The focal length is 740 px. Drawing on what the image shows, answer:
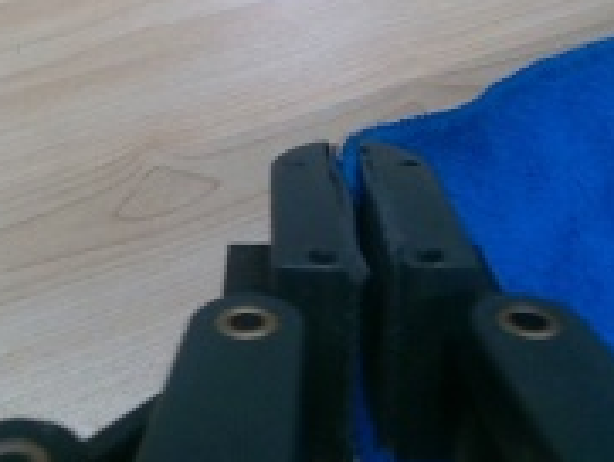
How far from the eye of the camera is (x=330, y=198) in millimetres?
98

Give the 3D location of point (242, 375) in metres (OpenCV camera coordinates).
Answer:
(-0.006, 0.013, 0.066)

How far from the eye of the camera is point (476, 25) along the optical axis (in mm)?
264

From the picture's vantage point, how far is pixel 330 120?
232mm

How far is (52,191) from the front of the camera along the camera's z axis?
0.667ft

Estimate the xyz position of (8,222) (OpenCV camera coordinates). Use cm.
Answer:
(-8.1, -0.2, 19.7)

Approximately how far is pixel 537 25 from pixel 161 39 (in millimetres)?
137

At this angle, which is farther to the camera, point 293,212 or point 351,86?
point 351,86

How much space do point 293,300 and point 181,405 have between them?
23 millimetres

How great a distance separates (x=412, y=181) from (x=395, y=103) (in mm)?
142

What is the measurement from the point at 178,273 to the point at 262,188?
37 millimetres

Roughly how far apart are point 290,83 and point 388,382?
0.166m

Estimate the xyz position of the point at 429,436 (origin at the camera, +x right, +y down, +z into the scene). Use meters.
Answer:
(0.014, 0.023, 0.086)

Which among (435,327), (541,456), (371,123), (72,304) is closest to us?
(541,456)

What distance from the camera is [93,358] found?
0.604ft

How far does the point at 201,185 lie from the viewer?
213mm

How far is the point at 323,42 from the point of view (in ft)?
0.812

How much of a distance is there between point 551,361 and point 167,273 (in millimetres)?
143

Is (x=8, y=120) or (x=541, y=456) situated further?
(x=8, y=120)

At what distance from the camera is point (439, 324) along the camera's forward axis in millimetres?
82

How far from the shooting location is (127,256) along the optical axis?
0.652ft

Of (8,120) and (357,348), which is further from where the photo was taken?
(8,120)

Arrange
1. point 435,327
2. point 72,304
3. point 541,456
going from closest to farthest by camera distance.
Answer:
point 541,456, point 435,327, point 72,304
